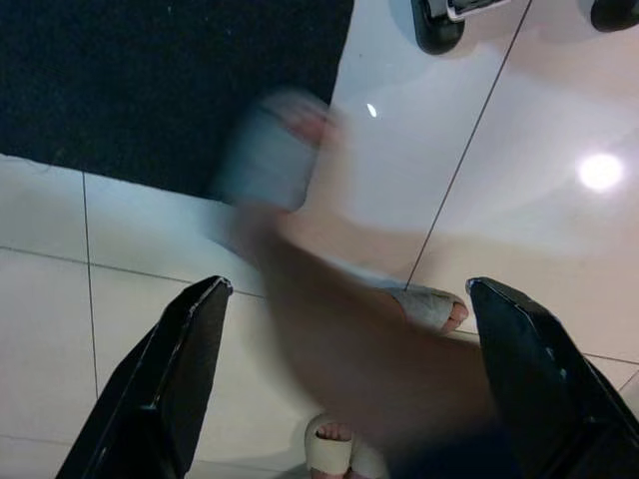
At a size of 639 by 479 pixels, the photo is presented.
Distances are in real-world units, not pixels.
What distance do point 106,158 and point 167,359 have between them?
2.160ft

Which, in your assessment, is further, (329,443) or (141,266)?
(329,443)

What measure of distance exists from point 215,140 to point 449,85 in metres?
0.357

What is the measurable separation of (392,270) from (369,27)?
1.324 feet

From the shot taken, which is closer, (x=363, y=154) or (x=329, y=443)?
(x=363, y=154)

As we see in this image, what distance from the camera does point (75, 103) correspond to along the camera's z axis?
23.12 inches

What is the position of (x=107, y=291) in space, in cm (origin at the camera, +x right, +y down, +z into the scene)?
(-41.6, 11.2, 78.0)

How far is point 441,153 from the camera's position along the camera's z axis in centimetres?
63.8

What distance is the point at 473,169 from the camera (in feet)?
2.136

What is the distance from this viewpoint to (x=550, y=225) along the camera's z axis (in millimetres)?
705

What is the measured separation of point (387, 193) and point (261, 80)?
26.2 cm

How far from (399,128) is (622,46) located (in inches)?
12.49

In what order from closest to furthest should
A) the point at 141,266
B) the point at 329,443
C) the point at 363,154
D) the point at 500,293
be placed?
the point at 500,293, the point at 363,154, the point at 141,266, the point at 329,443

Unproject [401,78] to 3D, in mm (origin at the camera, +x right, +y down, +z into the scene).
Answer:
(112, -222, 578)

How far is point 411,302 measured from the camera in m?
0.756

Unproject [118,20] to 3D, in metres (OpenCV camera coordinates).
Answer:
(-0.274, -0.286, 0.543)

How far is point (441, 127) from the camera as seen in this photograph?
617 mm

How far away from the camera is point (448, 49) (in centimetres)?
56.0

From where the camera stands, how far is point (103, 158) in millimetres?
638

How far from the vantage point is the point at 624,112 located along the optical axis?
606 millimetres

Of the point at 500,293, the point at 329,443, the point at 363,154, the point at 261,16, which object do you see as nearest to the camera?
the point at 500,293

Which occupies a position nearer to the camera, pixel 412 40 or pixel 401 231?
pixel 412 40

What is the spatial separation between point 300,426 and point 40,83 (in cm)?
83.6
